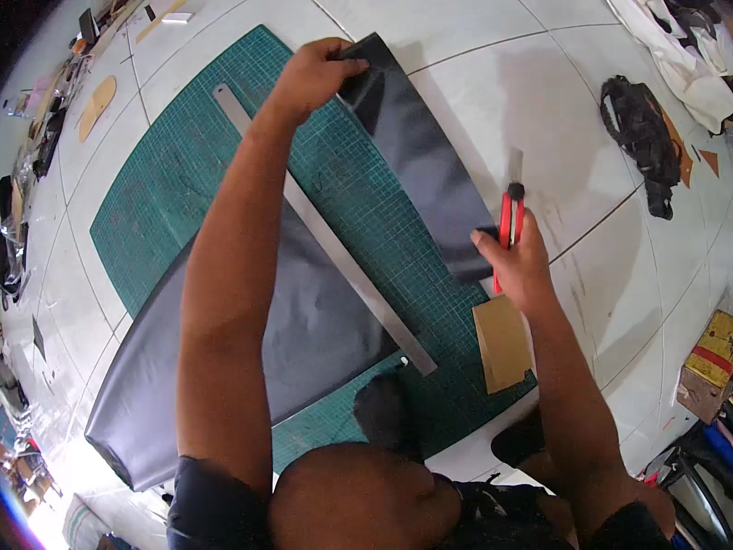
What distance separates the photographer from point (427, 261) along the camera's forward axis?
16.50 inches

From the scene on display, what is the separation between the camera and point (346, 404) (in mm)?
471

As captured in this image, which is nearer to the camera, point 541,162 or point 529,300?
point 529,300

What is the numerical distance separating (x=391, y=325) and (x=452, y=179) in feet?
0.77

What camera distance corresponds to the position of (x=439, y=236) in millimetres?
356

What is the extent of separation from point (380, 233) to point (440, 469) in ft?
2.19

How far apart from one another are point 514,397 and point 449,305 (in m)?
0.26

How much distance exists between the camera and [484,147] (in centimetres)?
38.7

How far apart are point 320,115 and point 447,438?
628mm

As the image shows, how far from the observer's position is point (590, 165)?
0.37 metres

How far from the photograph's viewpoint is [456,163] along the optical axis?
0.31 m

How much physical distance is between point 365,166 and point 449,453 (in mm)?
718

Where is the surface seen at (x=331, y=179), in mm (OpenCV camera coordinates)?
(-54, -142, 400)

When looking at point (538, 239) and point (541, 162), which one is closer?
point (538, 239)

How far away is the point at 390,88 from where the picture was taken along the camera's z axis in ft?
0.94

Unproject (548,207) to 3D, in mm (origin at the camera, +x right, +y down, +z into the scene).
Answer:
(306, -119, 397)

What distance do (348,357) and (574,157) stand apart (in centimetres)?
54.0

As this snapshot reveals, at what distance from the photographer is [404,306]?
432 mm

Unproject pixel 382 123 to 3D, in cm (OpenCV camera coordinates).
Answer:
(1.6, -18.2, 30.4)

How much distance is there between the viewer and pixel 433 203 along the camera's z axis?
1.084ft
